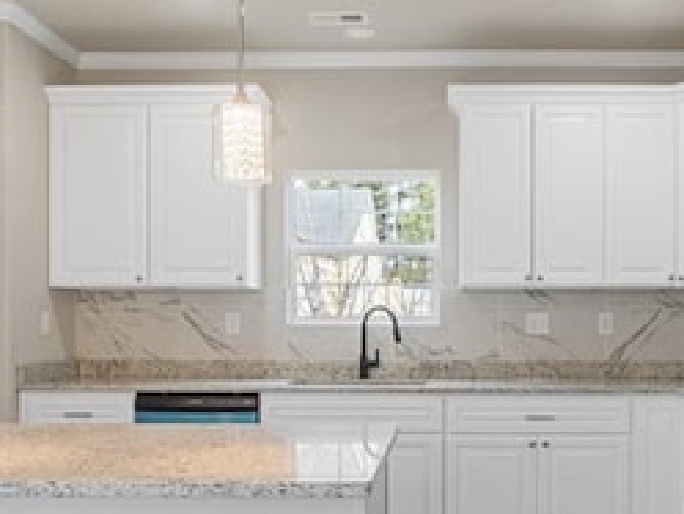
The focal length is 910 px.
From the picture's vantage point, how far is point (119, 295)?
5.30m

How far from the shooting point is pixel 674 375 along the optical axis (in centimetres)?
487

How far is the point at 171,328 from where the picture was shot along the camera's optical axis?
5.25m

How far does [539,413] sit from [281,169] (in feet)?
6.62

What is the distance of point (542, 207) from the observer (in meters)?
4.68

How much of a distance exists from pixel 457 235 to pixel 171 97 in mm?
1664

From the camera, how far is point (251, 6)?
4.51 meters

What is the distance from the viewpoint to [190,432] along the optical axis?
105 inches

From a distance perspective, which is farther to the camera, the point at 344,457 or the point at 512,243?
the point at 512,243

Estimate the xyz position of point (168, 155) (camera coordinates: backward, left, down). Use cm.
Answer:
(-489, 87, -51)

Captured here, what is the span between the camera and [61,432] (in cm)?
271

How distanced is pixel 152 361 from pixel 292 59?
1.87 metres

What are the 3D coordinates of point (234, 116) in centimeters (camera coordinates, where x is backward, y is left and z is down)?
(-232, 25, -34)

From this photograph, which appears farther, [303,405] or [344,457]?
[303,405]

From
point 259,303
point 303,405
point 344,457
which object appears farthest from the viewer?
point 259,303

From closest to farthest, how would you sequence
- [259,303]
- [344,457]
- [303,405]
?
[344,457] → [303,405] → [259,303]

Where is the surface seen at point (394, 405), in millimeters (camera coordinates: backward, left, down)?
(-4412, -264, 734)

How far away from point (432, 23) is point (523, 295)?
1.53 meters

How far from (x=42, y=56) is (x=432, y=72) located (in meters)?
2.05

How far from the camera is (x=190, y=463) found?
2.10 m

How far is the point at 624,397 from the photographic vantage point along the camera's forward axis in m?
4.30

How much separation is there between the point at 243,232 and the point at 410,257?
96 centimetres

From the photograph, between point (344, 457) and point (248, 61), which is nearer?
point (344, 457)
